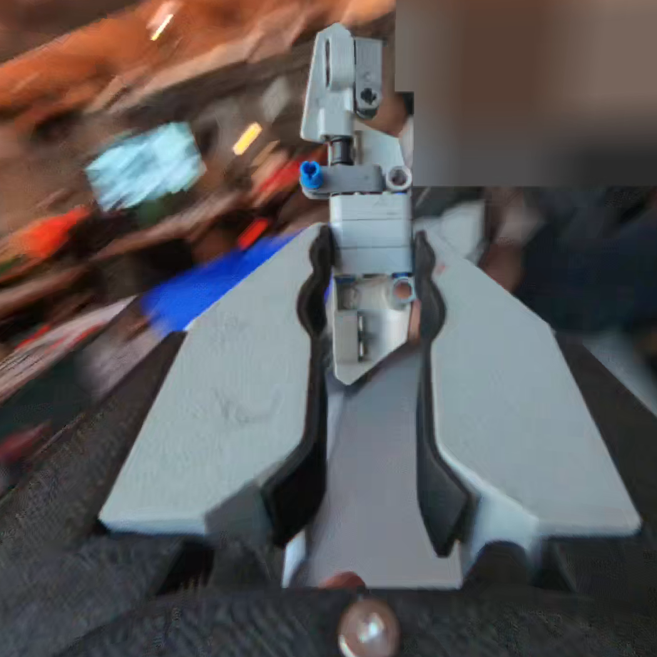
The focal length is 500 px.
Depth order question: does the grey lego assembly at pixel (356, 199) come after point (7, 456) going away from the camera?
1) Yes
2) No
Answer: 2
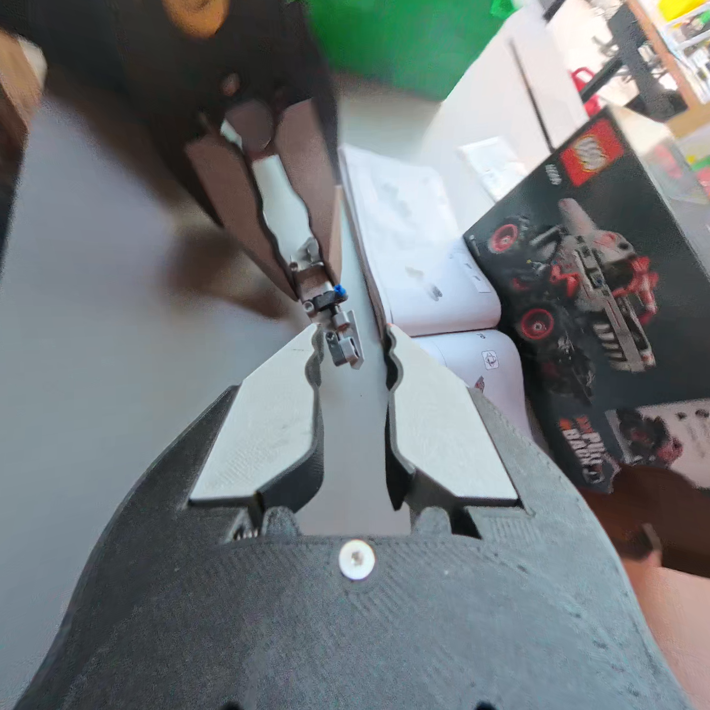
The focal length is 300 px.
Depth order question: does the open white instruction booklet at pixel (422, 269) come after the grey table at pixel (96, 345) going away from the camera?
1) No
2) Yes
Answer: 2
